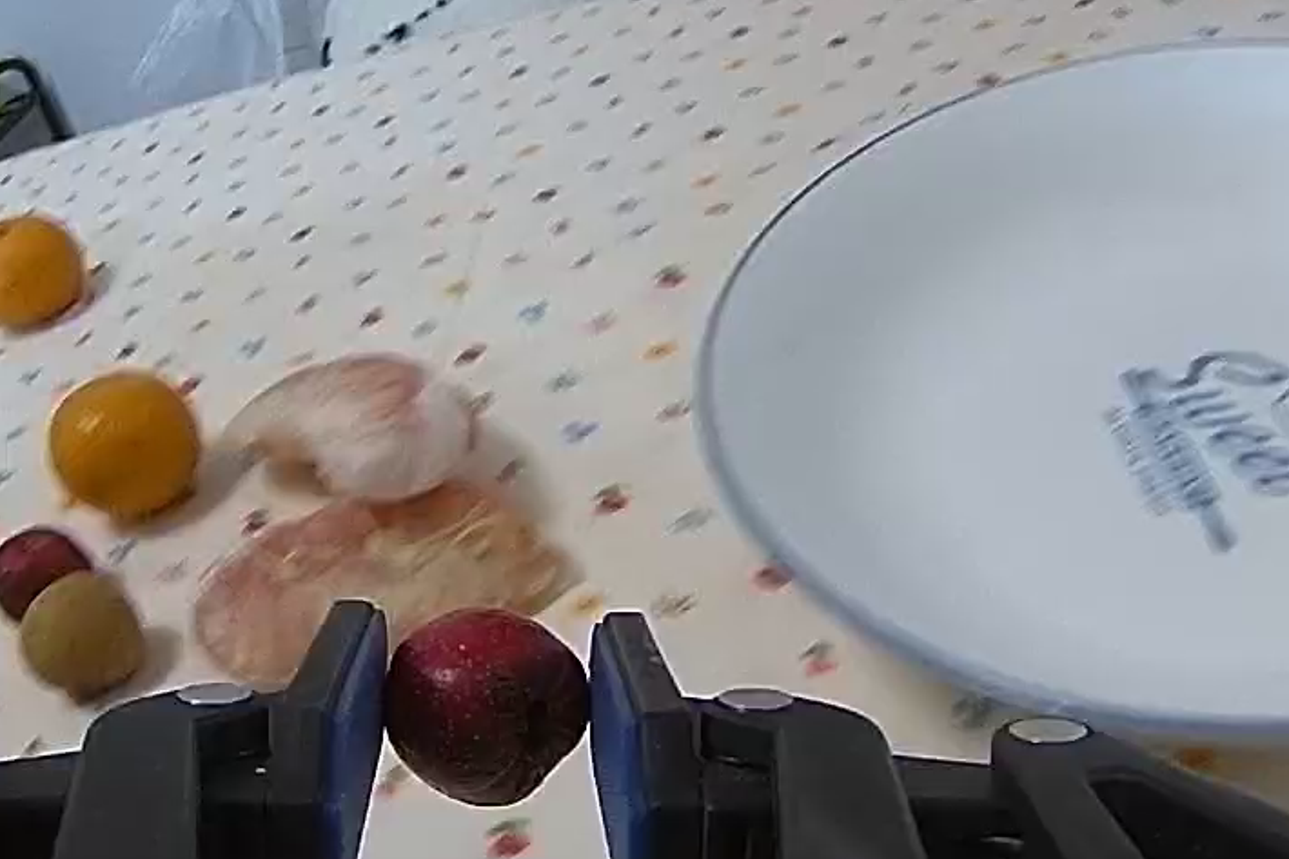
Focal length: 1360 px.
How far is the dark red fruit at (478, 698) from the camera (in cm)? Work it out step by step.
Real span ≈ 1.9 cm
Edges: (412, 632), (551, 771)
Apparent span = sqrt((551 - 412)^2 + (771 - 632)^2) = 197 px
Distance = focal length * real span / apparent span = 1360 * 1.9 / 197 = 13.1 cm
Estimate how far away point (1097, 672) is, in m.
0.20
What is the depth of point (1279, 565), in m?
0.20
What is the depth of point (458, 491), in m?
0.27
